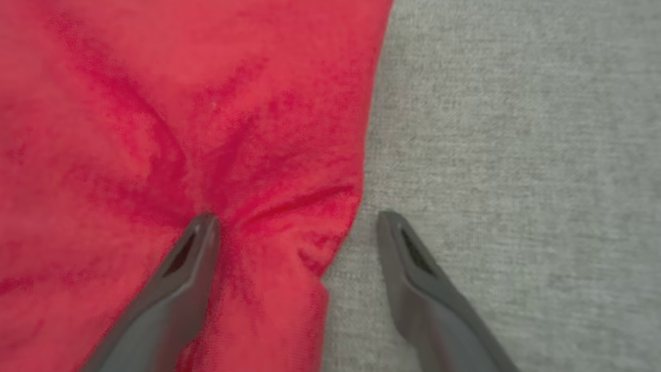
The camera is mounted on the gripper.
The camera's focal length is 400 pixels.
depth from camera for pixel [460, 205]
Measure in meters. Number only.

0.102

Estimate the distance between the camera and pixel [542, 256]. Measure in meters. Number only.

0.095

How much farther away does pixel [477, 79] sit than pixel [186, 203] (meters)? Number only.

0.022

Identify whichever of pixel [366, 138] and pixel [398, 325] lies farther from the camera.

pixel [366, 138]

Pixel [401, 345] is how far from the camera (meters)? Number only.

0.088

Next, the distance between pixel [460, 205] and pixel [366, 138]. Measure in meters. Number only.

0.030

